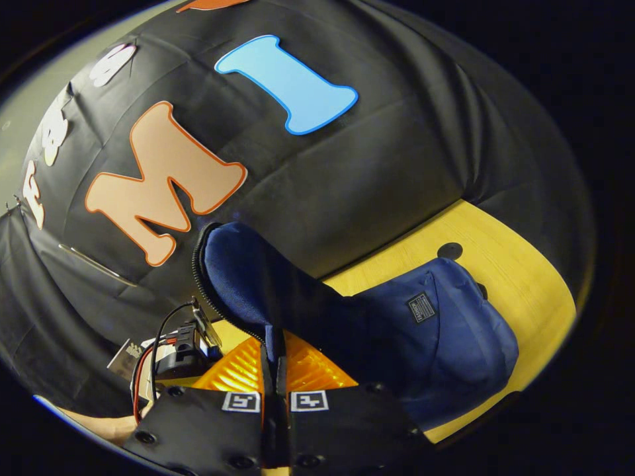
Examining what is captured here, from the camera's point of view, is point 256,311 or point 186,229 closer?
point 256,311

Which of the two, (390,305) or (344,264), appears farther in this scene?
(344,264)

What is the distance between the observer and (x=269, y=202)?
36.2 centimetres

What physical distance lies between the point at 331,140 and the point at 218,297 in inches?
12.46

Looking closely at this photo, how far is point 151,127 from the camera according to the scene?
9.95 inches

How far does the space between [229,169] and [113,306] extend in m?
0.742

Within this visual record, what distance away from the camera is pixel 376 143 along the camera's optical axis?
0.325 metres

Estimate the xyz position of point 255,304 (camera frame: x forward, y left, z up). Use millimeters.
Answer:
(111, 34, -43)

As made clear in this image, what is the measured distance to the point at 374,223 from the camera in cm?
41.0

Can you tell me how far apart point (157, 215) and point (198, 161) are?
6.18 inches

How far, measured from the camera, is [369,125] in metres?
0.306

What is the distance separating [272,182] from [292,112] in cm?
14.5

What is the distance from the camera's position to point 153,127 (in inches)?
9.99

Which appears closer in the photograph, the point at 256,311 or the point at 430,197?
the point at 256,311

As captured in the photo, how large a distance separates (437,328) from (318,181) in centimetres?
31.5

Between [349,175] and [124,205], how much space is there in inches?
18.34

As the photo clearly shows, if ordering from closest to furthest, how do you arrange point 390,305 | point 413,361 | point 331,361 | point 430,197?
point 331,361, point 413,361, point 390,305, point 430,197

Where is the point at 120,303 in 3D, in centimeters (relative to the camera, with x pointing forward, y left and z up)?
(46.7, 67.8, -26.5)

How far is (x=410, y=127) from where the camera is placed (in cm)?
30.9

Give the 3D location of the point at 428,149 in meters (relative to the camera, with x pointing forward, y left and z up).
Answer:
(0.333, -0.221, 0.188)

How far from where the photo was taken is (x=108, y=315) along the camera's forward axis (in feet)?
1.535

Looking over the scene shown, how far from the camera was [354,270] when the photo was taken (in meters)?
0.441

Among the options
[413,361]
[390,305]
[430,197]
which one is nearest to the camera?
[413,361]
